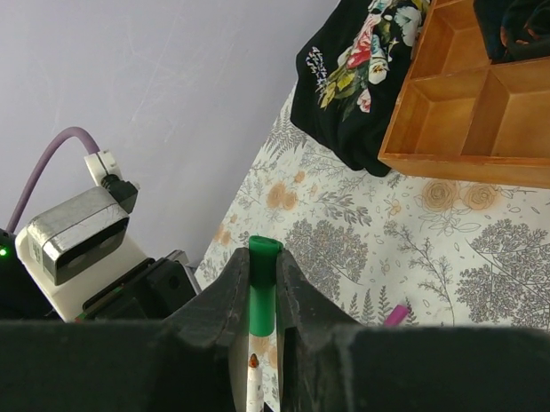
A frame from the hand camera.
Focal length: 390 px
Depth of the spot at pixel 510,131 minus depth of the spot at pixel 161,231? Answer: -38.6 cm
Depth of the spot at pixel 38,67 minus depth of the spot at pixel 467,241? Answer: 19.9 cm
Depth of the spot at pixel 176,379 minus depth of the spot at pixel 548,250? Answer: -25.4 cm
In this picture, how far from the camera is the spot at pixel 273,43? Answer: 68.9 cm
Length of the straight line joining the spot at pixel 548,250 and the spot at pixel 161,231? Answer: 61.2 cm
